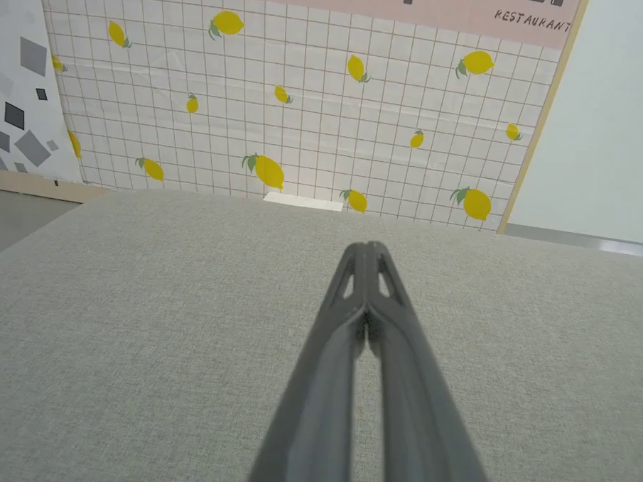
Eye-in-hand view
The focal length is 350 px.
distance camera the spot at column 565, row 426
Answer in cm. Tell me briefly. Roughly 22.2 cm from the viewpoint.
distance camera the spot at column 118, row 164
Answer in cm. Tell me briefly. Roughly 106.0 cm from the viewpoint.
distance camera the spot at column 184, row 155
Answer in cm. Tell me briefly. Roughly 101.2 cm from the viewpoint.
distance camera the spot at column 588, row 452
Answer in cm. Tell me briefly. Roughly 20.8 cm from the viewpoint.
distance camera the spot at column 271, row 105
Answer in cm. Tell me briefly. Roughly 90.2 cm from the viewpoint.
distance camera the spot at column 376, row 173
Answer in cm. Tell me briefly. Roughly 95.0 cm from the viewpoint.
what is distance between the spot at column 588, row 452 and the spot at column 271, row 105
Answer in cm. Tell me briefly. Somewhere around 89.9 cm.
